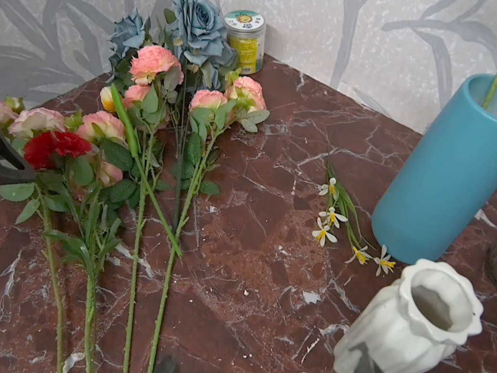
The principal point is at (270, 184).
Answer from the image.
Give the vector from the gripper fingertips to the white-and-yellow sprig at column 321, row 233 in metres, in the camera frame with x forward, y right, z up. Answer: 0.335, 0.075, -0.007
